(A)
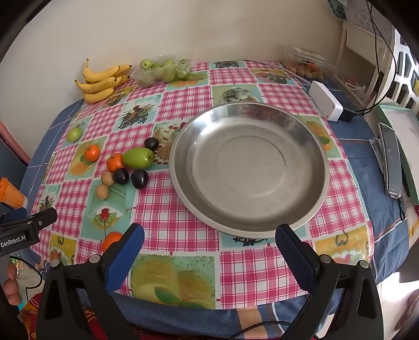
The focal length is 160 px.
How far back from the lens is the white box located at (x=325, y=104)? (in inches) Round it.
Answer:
10 inches.
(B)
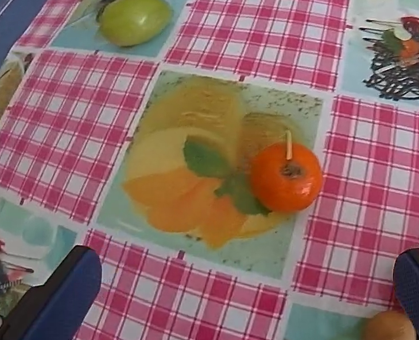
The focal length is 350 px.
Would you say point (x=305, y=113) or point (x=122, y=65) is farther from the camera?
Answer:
Point (x=122, y=65).
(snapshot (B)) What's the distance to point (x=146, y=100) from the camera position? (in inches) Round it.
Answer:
9 inches.
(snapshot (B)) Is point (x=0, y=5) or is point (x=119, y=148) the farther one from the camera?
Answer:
Point (x=0, y=5).
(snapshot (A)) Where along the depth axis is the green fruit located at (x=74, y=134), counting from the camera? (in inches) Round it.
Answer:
12 inches.
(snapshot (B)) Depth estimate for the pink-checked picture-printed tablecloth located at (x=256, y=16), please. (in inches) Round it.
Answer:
10 inches.
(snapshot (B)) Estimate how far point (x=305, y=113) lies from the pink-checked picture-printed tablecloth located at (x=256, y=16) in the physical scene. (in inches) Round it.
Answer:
4 inches.
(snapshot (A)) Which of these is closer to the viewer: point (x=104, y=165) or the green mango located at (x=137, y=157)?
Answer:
The green mango located at (x=137, y=157).
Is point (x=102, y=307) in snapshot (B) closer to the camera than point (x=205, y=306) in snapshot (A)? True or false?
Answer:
False.
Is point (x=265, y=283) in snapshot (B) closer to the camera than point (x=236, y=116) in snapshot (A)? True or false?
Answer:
True.
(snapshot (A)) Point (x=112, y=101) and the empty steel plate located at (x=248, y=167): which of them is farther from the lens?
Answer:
Point (x=112, y=101).
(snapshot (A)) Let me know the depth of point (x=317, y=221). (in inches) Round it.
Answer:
7 inches.
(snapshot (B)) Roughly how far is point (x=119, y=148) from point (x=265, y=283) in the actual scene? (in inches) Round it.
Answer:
5 inches.
